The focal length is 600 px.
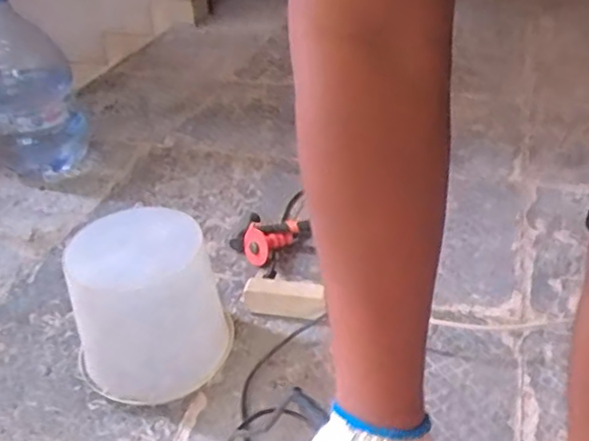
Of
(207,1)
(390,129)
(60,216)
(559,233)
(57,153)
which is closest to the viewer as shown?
(390,129)

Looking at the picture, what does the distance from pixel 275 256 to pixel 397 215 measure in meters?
0.954

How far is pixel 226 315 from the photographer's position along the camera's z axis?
1.130 meters

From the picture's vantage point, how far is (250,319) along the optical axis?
115.3cm

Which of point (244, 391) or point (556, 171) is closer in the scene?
point (244, 391)

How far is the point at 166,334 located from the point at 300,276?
14.04 inches

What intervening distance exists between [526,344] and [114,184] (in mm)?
1083

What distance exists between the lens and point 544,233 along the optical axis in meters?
1.316

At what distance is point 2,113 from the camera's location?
4.707ft

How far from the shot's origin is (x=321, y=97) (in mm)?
313

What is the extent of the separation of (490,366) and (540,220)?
1.554 ft

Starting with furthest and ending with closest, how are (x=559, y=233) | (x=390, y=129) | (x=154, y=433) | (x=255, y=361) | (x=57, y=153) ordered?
(x=57, y=153)
(x=559, y=233)
(x=255, y=361)
(x=154, y=433)
(x=390, y=129)

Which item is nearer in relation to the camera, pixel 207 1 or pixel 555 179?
pixel 555 179

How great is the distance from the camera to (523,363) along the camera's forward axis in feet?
3.357

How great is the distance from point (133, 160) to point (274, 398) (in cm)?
95.3

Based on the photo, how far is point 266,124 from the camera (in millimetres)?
1789

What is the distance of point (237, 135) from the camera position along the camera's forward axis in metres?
1.781

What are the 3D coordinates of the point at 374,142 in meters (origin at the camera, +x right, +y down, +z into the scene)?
(0.042, -0.041, 0.321)

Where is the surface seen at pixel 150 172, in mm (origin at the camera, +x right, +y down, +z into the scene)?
(-394, -130, 1648)

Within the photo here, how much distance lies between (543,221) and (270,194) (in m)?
0.634

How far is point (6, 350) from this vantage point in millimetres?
1103

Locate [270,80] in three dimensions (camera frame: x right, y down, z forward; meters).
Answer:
(-0.080, -0.461, 1.982)

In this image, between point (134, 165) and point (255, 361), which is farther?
point (134, 165)
